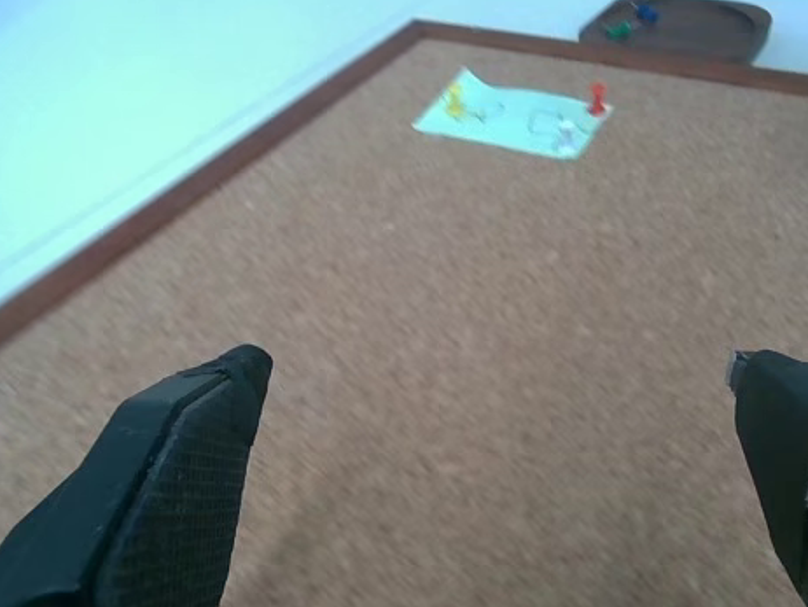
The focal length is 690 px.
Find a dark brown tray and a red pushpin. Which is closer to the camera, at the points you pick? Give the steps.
Dark brown tray: at (696, 25), depth ≈ 37.4 cm
Red pushpin: at (597, 107), depth ≈ 29.9 cm
Comparison: 29.9 < 37.4
Closer to the camera: red pushpin
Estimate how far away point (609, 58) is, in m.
0.34
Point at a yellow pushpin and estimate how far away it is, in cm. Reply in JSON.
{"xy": [457, 107], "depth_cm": 31.1}
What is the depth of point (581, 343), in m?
0.20
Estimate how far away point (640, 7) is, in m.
0.39
